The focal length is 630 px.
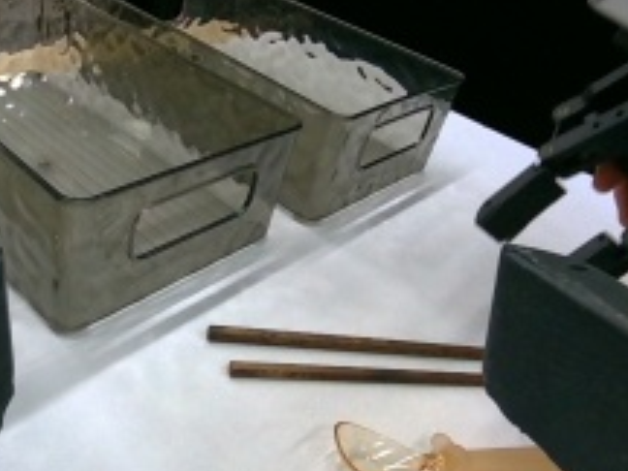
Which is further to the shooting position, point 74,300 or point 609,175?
point 609,175

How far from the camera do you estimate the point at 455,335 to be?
14.06 inches

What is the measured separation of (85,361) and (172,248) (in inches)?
2.73

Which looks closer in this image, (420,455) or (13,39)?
(420,455)

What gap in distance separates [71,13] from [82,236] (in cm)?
27.0

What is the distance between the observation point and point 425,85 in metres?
0.491

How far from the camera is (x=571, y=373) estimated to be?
3.42 inches

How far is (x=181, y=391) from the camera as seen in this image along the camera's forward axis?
0.271 meters

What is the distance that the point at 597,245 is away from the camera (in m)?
0.291

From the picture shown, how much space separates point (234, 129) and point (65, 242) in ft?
0.506

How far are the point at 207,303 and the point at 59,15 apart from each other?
0.900 ft

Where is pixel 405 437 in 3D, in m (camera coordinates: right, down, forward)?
(0.039, 0.089, 0.288)

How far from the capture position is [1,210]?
26.8 centimetres

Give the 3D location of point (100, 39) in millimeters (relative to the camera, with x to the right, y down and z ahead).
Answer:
(-152, -141, 432)

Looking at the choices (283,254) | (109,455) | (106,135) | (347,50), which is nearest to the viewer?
(109,455)

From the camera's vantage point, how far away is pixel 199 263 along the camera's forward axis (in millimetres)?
333

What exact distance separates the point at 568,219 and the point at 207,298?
29.8 centimetres

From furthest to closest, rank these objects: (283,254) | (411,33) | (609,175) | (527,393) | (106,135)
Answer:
(411,33), (106,135), (283,254), (609,175), (527,393)

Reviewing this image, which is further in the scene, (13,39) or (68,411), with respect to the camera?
(13,39)

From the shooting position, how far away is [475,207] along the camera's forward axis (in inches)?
19.14

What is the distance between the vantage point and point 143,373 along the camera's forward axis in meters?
0.273

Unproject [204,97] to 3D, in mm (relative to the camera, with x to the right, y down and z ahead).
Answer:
(-67, -84, 380)

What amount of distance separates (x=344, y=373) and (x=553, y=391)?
22.0cm
